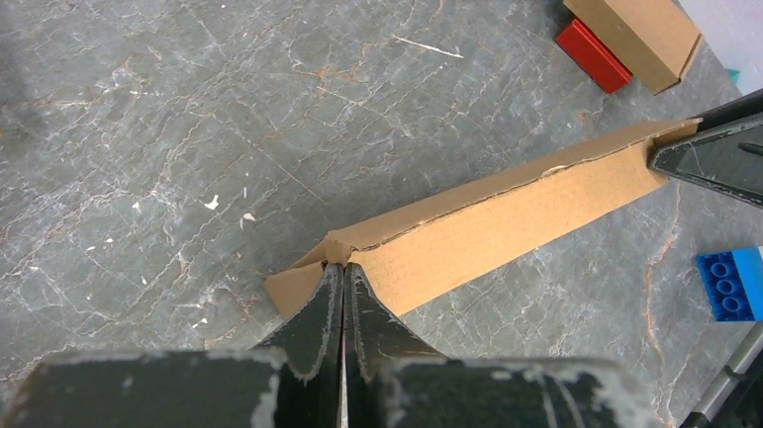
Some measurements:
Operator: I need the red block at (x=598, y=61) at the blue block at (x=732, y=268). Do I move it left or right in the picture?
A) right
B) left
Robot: A)
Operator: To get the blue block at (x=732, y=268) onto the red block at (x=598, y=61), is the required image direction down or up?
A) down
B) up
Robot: B)
